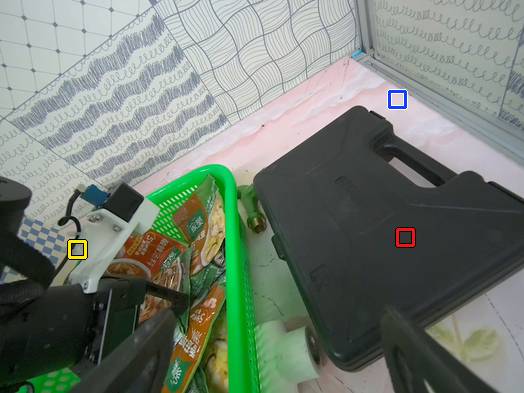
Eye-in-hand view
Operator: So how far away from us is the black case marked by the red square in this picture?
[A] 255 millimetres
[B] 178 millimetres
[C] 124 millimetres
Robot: B
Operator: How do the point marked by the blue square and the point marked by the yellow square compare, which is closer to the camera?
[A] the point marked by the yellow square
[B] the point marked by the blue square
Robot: A
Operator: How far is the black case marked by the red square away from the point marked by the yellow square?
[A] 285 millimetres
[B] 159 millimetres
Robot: A
